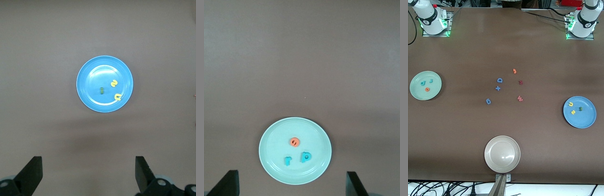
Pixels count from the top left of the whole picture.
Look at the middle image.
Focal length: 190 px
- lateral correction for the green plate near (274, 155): left
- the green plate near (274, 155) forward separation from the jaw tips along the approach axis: 34.8cm
